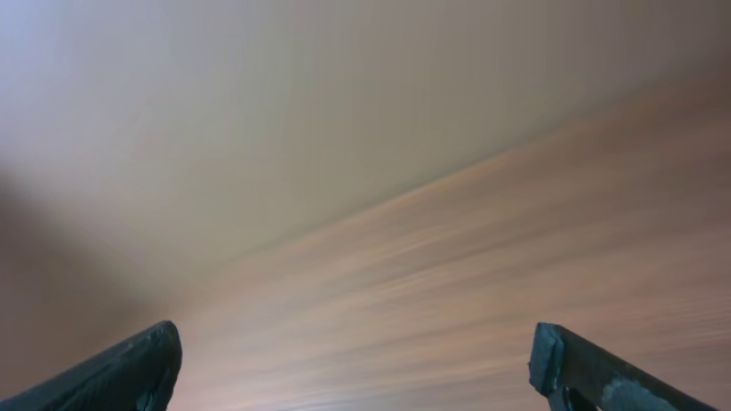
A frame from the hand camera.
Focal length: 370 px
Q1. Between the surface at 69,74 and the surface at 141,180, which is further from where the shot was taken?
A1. The surface at 141,180

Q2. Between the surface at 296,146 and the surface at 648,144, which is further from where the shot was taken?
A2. The surface at 296,146

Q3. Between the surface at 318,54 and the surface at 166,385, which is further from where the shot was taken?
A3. The surface at 318,54

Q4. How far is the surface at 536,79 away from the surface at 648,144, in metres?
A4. ~0.180 m

